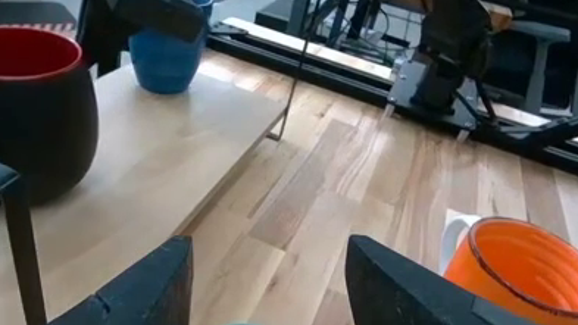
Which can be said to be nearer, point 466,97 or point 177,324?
point 177,324

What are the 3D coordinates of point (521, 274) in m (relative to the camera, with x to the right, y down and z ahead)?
(0.165, 0.081, 0.360)

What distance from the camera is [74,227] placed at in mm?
323

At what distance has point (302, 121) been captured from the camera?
643mm

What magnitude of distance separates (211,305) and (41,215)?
0.463ft

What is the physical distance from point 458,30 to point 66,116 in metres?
0.501

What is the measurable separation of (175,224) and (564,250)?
0.901 feet

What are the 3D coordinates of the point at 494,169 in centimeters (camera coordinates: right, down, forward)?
(26.4, 1.0, 65.1)

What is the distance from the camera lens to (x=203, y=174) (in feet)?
1.356

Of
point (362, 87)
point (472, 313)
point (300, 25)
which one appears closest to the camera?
point (472, 313)

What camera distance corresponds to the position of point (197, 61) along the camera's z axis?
0.517 meters

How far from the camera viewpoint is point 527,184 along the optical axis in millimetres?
640

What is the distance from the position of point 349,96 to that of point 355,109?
0.039 m

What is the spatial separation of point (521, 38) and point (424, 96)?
104.0 centimetres

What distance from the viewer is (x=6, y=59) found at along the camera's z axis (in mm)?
323

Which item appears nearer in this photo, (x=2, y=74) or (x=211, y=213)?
(x=2, y=74)

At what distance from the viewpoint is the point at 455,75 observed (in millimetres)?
690

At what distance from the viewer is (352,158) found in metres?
0.591

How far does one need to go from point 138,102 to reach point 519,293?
37.9 cm

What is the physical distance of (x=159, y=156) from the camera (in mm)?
418

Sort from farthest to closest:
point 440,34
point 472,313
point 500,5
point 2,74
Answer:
1. point 500,5
2. point 440,34
3. point 2,74
4. point 472,313

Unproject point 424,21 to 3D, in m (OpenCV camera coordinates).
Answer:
(0.175, -0.185, 0.655)

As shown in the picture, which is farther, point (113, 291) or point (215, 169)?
point (215, 169)
